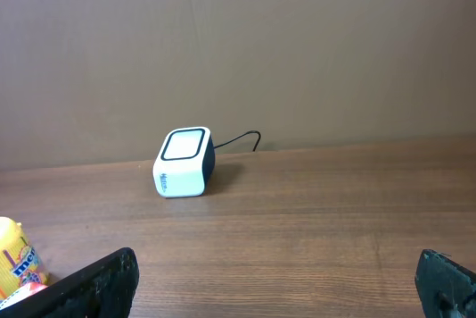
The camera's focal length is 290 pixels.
- the scanner near (181,163) side relative to gripper (left/right): left
- camera depth of the scanner near (181,163): 491 millimetres
